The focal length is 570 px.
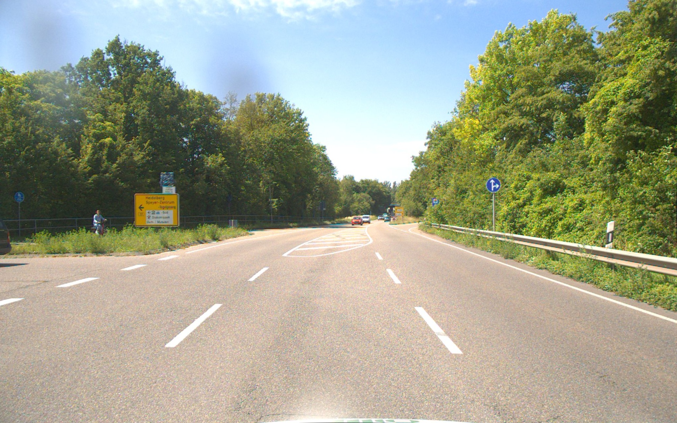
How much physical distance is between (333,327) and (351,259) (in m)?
10.3

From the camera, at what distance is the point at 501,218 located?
24626 mm

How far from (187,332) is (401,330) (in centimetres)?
264

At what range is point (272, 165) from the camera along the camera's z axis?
6979 cm

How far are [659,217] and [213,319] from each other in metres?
11.0

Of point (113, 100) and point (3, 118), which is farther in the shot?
point (113, 100)

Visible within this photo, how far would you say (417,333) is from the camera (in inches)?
279

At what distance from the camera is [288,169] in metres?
73.9

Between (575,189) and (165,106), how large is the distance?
37.6m

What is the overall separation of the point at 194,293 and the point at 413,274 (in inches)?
220

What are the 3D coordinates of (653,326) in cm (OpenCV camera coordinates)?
(416, 152, 766)

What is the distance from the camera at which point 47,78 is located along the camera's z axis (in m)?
40.7

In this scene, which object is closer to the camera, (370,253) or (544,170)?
(370,253)

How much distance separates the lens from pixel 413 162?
6518 centimetres

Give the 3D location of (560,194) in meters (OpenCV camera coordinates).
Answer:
(8.51, -0.52, 22.41)

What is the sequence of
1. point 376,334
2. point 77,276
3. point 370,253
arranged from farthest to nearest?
1. point 370,253
2. point 77,276
3. point 376,334

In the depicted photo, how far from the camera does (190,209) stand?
5114 centimetres

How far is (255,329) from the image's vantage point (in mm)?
7337

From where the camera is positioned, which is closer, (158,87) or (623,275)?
(623,275)

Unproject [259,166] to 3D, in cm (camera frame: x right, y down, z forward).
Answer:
(-952, -450, 6387)

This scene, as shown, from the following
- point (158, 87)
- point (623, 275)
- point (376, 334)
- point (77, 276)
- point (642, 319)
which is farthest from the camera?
point (158, 87)

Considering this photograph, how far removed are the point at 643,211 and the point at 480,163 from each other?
23.4 meters

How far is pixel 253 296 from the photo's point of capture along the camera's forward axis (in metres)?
9.79
